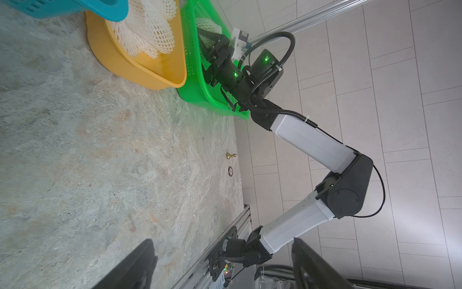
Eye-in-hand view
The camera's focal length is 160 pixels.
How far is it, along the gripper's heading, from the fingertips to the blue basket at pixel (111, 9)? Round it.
14 cm
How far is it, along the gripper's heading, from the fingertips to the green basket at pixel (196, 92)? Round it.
32 cm
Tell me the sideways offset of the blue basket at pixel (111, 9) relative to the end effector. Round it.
Left by 11 cm
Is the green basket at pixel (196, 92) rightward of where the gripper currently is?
No
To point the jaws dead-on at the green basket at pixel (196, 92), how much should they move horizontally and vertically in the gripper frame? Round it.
Left by 6 cm and up by 3 cm
